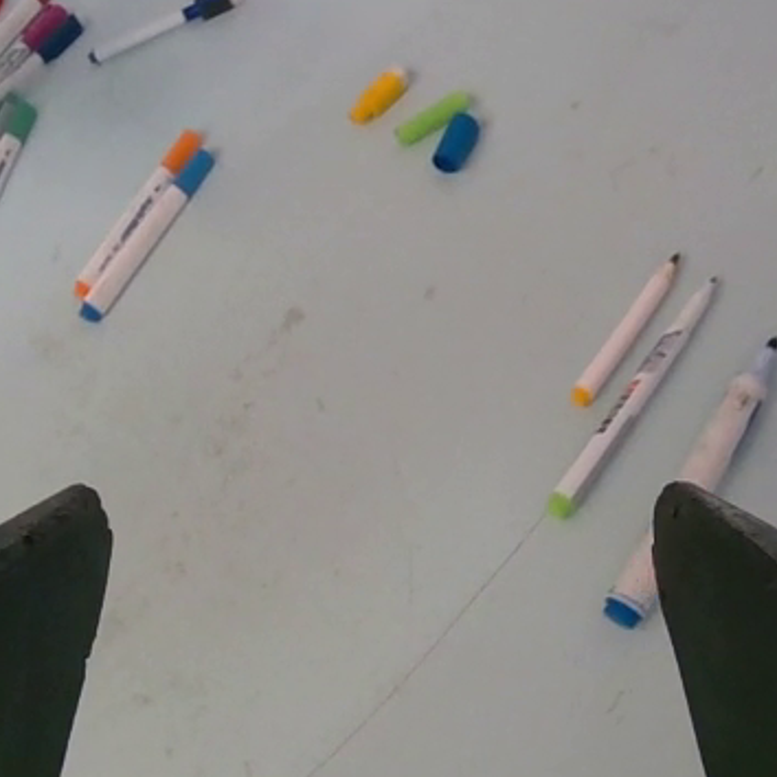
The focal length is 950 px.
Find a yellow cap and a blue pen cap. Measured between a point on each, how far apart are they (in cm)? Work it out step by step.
Yellow cap: at (383, 93), depth ~ 53.5 cm
Blue pen cap: at (459, 130), depth ~ 50.3 cm
Difference across the image ~ 5.1 cm
Depth difference = 53.5 - 50.3 = 3.2 cm
Distance = sqrt(difference across the image**2 + depth difference**2) = sqrt(5.1**2 + 3.2**2) = 6.0 cm
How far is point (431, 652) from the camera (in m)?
0.375
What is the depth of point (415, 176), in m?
0.507
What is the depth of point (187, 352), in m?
0.490
